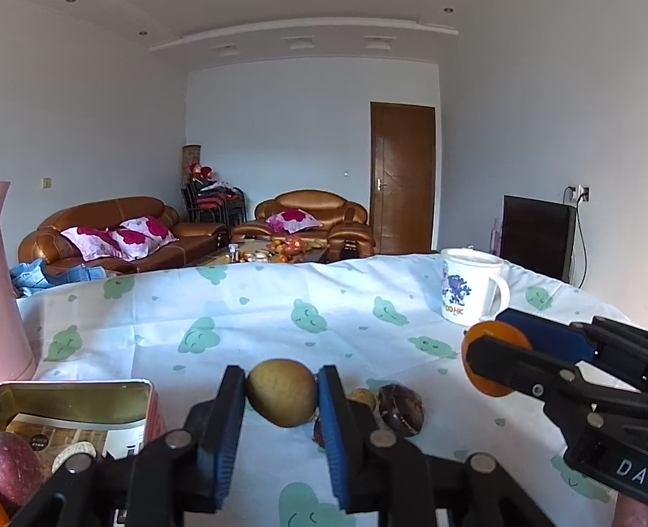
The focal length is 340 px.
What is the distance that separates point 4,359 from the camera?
20.1cm

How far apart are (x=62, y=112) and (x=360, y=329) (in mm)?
3210

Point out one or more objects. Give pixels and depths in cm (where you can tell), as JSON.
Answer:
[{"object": "purple fruit", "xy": [7, 466]}, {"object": "yellow-brown fruit", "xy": [282, 392], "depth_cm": 10.6}, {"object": "white mug", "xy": [471, 287], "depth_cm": 43.4}, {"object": "tablecloth", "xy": [236, 322], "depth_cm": 40.5}, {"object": "open tin", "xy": [83, 391], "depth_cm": 19.0}]

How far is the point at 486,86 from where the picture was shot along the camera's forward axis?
2.562 metres

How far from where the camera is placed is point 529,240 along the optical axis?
5.297ft

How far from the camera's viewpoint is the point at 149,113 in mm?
3417

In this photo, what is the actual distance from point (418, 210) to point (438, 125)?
122.2 cm

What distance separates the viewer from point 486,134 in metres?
2.745

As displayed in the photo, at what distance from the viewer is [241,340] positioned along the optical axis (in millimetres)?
371

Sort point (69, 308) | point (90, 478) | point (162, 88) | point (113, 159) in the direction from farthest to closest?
point (162, 88) → point (113, 159) → point (69, 308) → point (90, 478)

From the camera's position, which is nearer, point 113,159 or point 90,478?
point 90,478

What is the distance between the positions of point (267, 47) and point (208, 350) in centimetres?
441.9

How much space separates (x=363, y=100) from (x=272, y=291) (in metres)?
4.315

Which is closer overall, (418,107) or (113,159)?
(113,159)

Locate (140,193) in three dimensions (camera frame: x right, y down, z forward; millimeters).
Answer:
(-2098, -853, 3400)

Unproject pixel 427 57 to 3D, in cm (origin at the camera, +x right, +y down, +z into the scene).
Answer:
(147.9, -278.6, 375.9)

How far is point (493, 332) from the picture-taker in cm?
14.5

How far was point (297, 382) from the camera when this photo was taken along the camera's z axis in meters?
0.109
